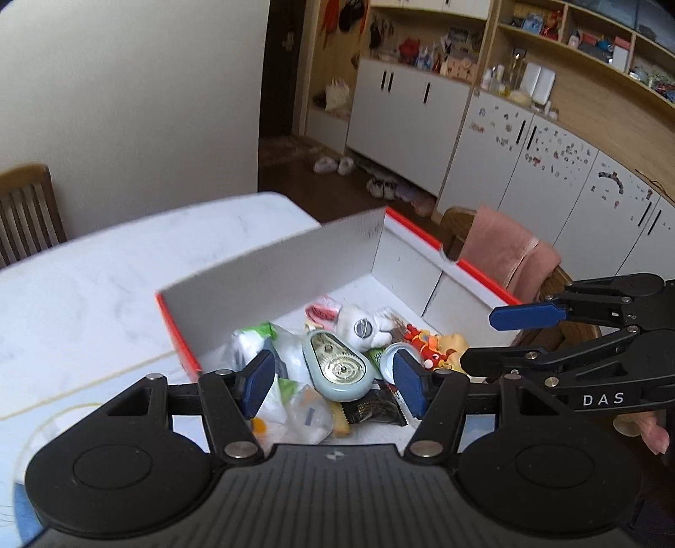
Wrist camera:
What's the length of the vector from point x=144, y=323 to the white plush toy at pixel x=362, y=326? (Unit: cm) approx 25.5 centimeters
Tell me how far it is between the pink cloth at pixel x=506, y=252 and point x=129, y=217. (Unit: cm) Straight line: 125.7 centimeters.
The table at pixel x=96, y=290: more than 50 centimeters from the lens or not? nope
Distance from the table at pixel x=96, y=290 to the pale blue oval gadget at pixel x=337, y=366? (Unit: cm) They're about 34.5 centimeters apart.
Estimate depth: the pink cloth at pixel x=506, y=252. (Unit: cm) About 55.5 centimeters from the camera.
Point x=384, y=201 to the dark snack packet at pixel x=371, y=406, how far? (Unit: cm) Around 211.7 centimeters, point to point.
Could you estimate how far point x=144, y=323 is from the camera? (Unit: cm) The depth is 32.7 centimeters.
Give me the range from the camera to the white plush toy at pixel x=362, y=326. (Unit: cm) The white plush toy at pixel x=362, y=326 sits about 30.4 centimeters away.
